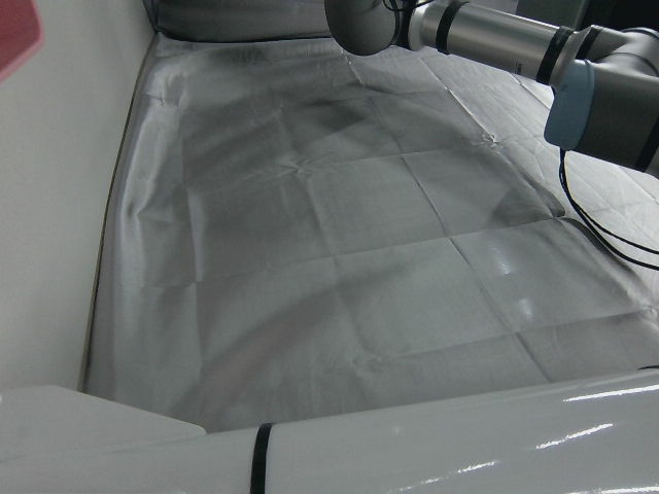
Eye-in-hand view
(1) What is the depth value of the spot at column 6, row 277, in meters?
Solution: 0.388 meters.
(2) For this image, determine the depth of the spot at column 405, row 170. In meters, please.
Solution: 0.795 meters.
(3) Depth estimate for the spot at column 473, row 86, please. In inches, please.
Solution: 39.8 inches.
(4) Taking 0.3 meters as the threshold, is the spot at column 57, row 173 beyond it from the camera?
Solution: Yes.
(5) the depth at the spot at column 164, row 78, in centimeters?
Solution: 90.7 centimeters.
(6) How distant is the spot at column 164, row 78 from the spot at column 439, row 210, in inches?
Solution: 22.9 inches.
